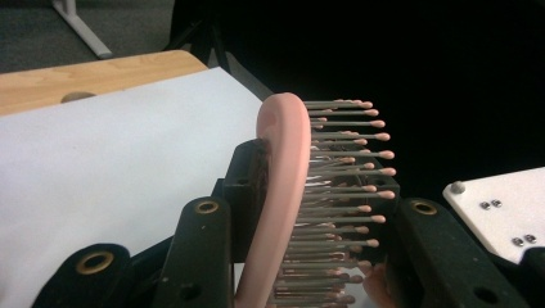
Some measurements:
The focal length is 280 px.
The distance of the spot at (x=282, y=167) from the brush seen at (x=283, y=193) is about 6 mm.
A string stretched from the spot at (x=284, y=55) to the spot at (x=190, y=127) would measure 848 mm.
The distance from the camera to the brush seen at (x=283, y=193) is 62 mm.
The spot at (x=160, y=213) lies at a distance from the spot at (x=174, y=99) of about 200 mm.
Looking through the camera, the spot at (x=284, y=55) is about 1149 mm away.
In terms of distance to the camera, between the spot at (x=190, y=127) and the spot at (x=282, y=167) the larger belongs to the spot at (x=190, y=127).
